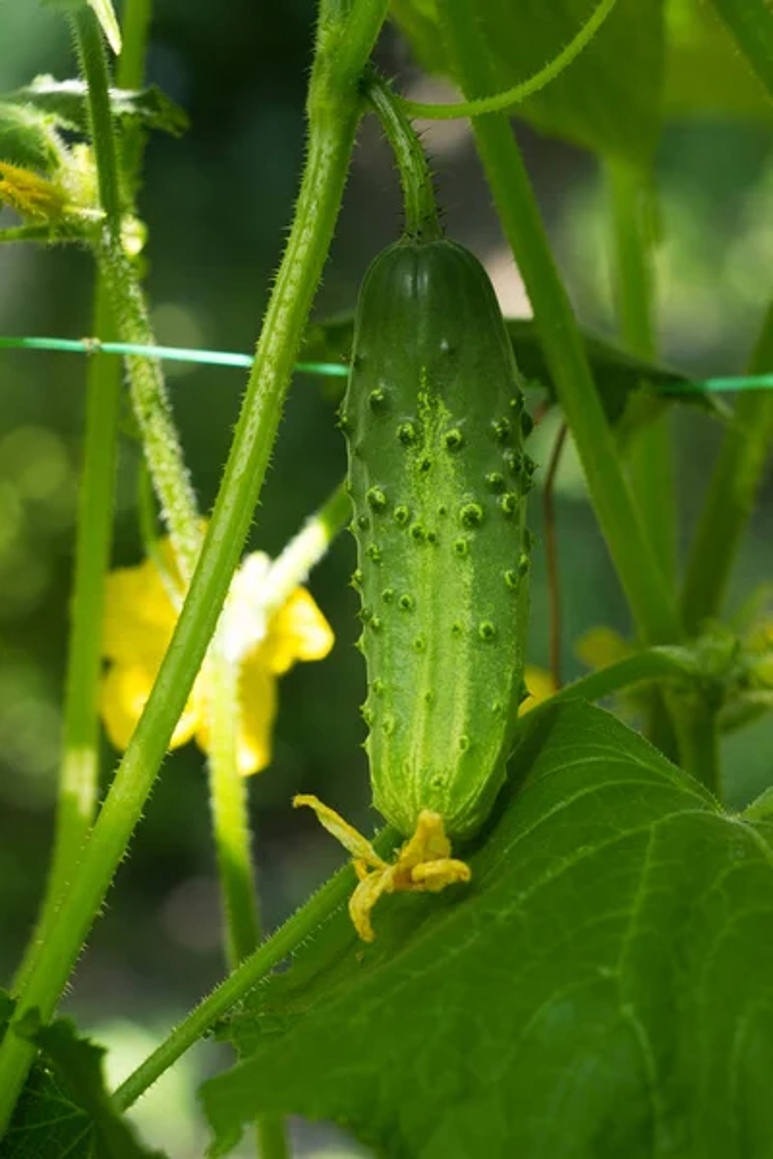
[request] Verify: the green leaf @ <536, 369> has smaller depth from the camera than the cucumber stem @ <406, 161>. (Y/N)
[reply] N
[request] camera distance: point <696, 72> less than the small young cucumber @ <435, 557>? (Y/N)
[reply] N
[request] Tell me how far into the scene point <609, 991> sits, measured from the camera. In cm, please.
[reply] ~29.4 centimetres
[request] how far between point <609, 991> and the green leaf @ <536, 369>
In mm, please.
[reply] ~159 millimetres
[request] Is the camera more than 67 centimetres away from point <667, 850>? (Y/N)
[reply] N
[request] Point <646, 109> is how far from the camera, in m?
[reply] ~0.486 metres
